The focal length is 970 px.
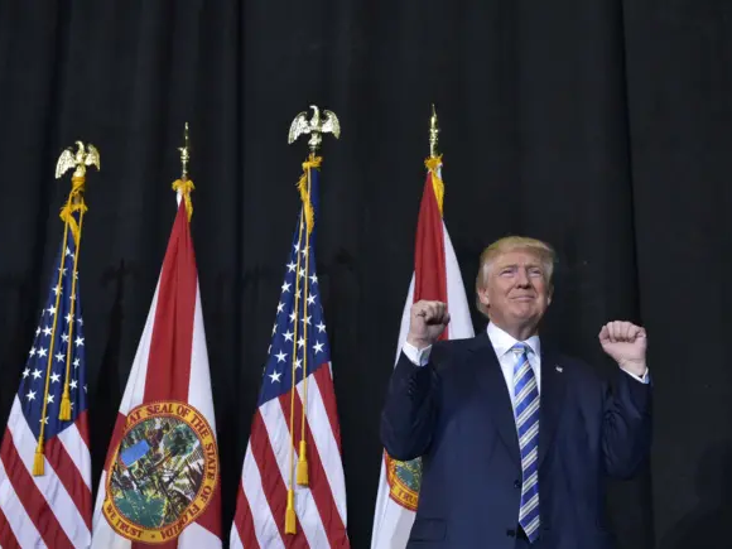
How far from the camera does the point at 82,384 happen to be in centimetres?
371

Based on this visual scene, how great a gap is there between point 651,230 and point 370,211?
110cm

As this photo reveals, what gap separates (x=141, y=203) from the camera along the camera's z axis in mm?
4083

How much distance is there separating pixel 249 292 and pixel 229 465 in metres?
0.70

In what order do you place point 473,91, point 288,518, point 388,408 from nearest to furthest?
point 388,408 < point 288,518 < point 473,91

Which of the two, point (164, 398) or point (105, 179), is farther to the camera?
point (105, 179)

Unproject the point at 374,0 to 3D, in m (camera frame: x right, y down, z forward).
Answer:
(0.03, -1.17, 4.14)

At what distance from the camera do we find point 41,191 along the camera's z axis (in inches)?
173

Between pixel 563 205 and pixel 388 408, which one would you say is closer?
pixel 388 408

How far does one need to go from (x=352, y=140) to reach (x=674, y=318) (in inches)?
57.6

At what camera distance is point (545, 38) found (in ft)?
12.6

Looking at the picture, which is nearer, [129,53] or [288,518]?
[288,518]

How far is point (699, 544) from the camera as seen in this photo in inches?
122

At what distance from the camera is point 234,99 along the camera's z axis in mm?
4149

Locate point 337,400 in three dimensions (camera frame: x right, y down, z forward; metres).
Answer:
(-0.11, 0.49, 3.74)

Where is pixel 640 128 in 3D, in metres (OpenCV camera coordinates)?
(0.99, -0.53, 3.49)

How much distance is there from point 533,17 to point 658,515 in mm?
1968

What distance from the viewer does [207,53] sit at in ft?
14.2

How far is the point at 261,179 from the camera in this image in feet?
13.3

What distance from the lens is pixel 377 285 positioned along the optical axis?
379cm

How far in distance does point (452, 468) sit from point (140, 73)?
273 cm

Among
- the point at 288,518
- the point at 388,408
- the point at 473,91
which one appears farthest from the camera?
the point at 473,91

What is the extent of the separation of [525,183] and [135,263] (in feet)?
5.32
